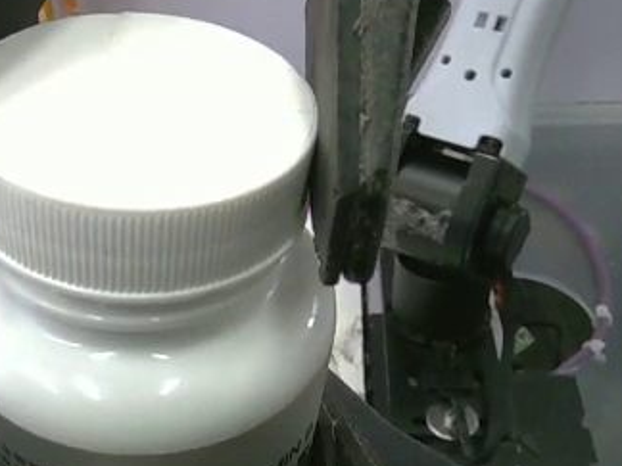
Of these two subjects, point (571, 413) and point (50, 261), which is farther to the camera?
point (571, 413)

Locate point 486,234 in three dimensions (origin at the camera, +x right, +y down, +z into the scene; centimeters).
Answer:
(9.4, 0.2, 43.1)

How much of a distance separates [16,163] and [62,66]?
1.8 cm

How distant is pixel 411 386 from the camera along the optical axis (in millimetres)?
482

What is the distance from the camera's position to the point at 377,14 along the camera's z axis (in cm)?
7.1

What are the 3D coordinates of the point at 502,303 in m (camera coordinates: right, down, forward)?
(0.130, 0.050, 0.545)

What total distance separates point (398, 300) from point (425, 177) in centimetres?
10.4

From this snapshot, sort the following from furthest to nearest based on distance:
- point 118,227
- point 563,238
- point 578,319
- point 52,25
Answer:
point 563,238 → point 578,319 → point 52,25 → point 118,227

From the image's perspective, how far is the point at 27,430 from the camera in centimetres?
8.1

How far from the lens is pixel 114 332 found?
76 millimetres

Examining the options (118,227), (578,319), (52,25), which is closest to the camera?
(118,227)

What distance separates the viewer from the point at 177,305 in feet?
0.245

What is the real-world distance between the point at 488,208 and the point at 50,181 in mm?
377

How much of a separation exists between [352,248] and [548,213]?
1.925ft

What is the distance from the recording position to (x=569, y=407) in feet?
1.562

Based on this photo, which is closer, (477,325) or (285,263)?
(285,263)

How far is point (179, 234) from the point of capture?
6.9cm

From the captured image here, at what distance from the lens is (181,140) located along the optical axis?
0.074m

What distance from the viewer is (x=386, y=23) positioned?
0.232 ft

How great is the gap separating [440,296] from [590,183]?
0.816 feet

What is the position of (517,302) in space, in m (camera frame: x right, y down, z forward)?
(0.143, 0.049, 0.552)

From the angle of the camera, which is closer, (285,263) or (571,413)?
(285,263)
